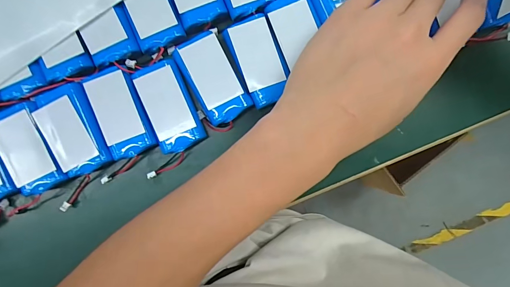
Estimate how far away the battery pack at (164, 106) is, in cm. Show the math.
Edge pixels: (151, 65), (186, 148)
Physical size ≈ 7.0 cm
Apparent size = √((186 − 151)² + (148 − 65)²) = 90 px
Focal length ≈ 320 px
Depth = focal length × physical size ÷ apparent size = 320 × 7.0 ÷ 90 = 24.9 cm
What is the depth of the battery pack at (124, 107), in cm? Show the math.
Edge pixels: (102, 70), (137, 154)
Physical size ≈ 7.0 cm
Apparent size = √((137 − 102)² + (154 − 70)²) = 91 px
Depth = focal length × physical size ÷ apparent size = 320 × 7.0 ÷ 91 = 24.6 cm
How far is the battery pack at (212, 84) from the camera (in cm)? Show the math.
Edge pixels: (190, 39), (234, 119)
Physical size ≈ 7.1 cm
Apparent size = √((234 − 190)² + (119 − 39)²) = 91 px
Depth = focal length × physical size ÷ apparent size = 320 × 7.1 ÷ 91 = 25.0 cm
